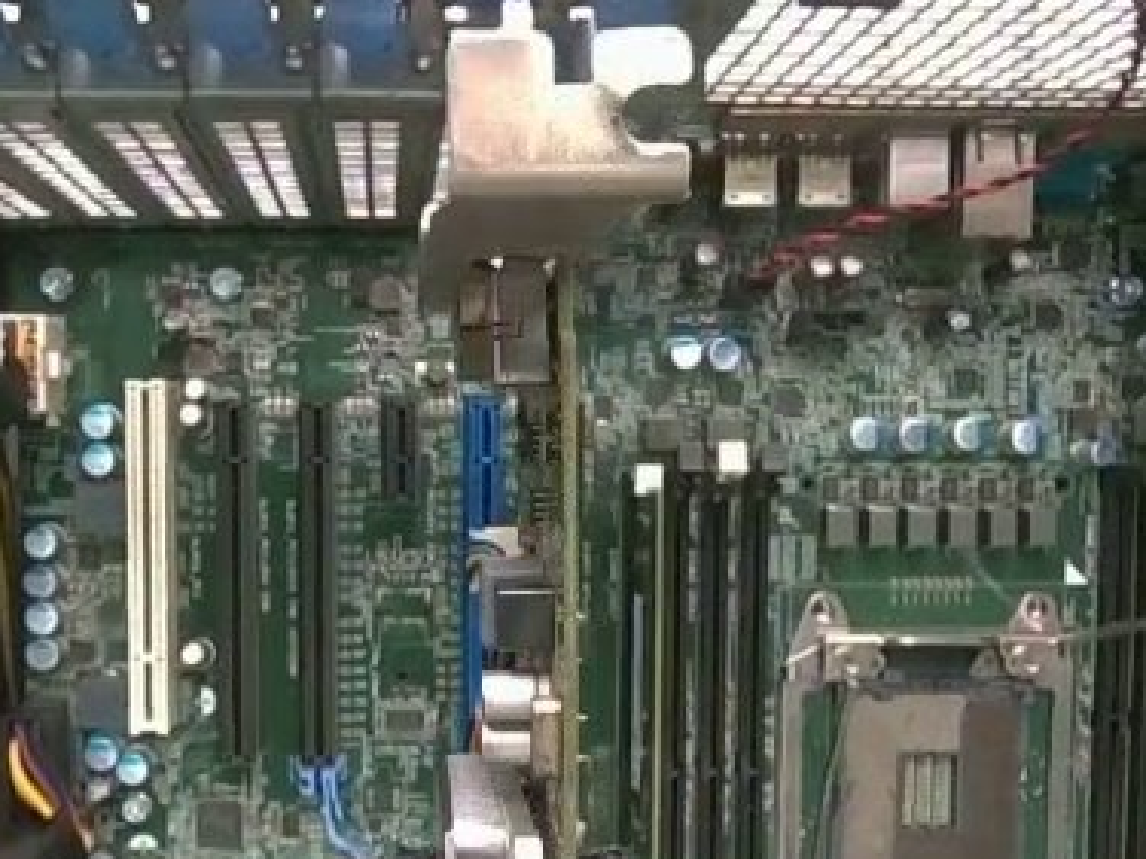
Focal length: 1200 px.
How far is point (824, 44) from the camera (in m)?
0.221
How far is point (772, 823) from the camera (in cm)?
30.8
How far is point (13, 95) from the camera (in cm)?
18.9
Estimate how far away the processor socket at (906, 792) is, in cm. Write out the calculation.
Physical size ≈ 7.8 cm
Endpoints: (778, 791), (1071, 795)
Size in the image = √((1071 − 778)² + (795 − 791)²) = 293 px
Depth = focal length × physical size / size in the image = 1200 × 7.8 / 293 = 31.9 cm
